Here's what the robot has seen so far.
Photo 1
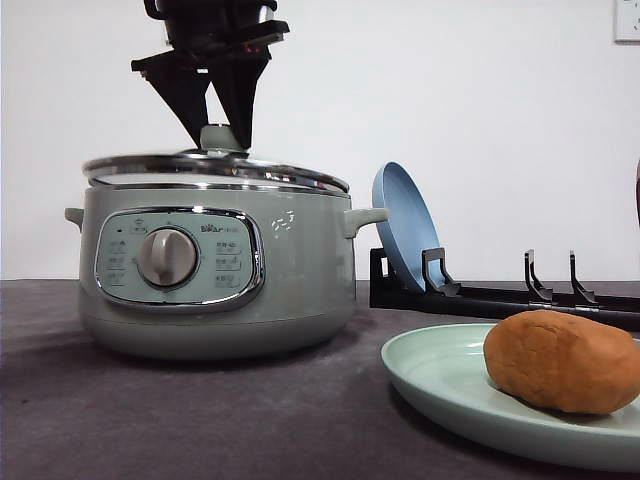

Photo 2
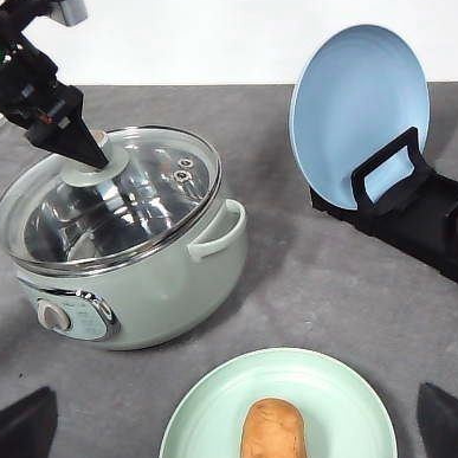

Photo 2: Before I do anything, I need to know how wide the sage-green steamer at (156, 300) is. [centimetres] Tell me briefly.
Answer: Roughly 21.5 centimeters.
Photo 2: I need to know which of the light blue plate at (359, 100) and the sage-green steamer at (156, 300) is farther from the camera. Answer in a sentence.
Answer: I'd go with the light blue plate.
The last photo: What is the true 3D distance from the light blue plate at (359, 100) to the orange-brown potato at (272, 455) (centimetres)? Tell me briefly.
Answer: About 41.9 centimeters.
